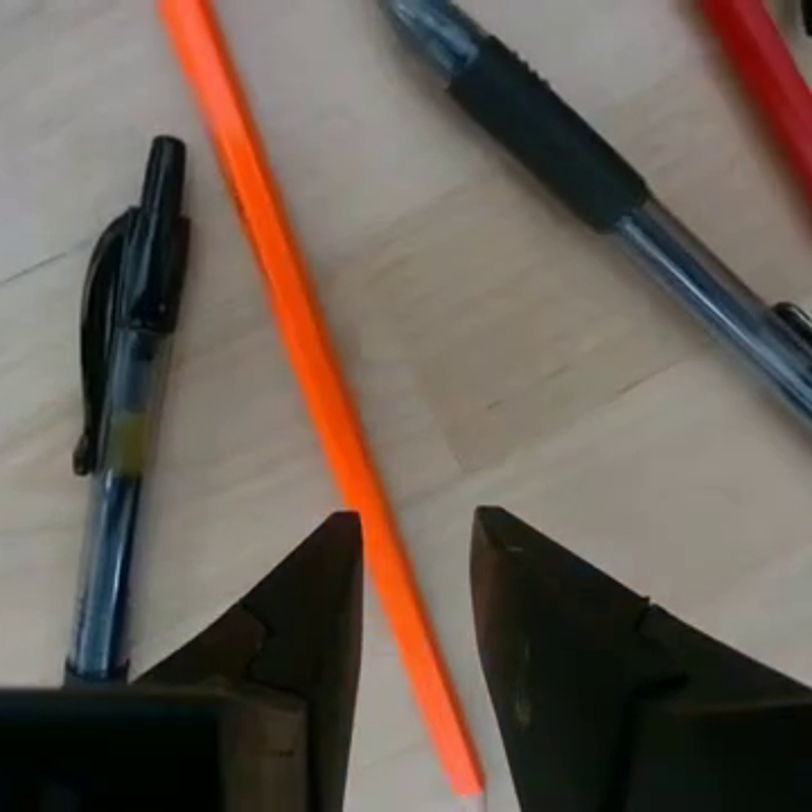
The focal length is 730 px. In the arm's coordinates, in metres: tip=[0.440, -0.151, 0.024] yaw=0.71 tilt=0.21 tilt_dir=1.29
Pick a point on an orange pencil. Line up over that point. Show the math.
Orange pencil: at (328, 384)
Spot straight below the gripper: (366, 491)
Offset right in the picture ≈ -0.007 m
Offset up in the picture ≈ 0.019 m
Picture right, in the arm's axes = (cos(yaw), sin(yaw)) = (cos(0.71), sin(0.71)) = (0.758, 0.652)
Picture up, in the arm's axes = (-sin(yaw), cos(yaw)) = (-0.652, 0.758)
Move = offset right × picture right + offset up × picture up = -0.007 × (0.758, 0.652) + 0.019 × (-0.652, 0.758) = (-0.018, 0.010) m
New position = tip + move = (0.440, -0.151) + (-0.018, 0.010) = (0.422, -0.141) m
Length of the move = √((-0.018)² + 0.010²) = 0.021 m
Already lined up (within 0.02 m)? 0.021 ≥ 0.02, so no
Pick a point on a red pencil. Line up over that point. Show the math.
Red pencil: at (779, 82)
Spot straight below the gripper: (366, 491)
Offset right in the picture ≈ 0.069 m
Offset up in the picture ≈ 0.069 m
Picture right, in the arm's axes = (cos(yaw), sin(yaw)) = (cos(0.71), sin(0.71)) = (0.758, 0.652)
Picture up, in the arm's axes = (-sin(yaw), cos(yaw)) = (-0.652, 0.758)
Move = offset right × picture right + offset up × picture up = 0.069 × (0.758, 0.652) + 0.069 × (-0.652, 0.758) = (0.007, 0.097) m
New position = tip + move = (0.440, -0.151) + (0.007, 0.097) = (0.447, -0.054) m
Length of the move = √(0.007² + 0.097²) = 0.097 m
Already lined up (within 0.02 m)? 0.097 ≥ 0.02, so no
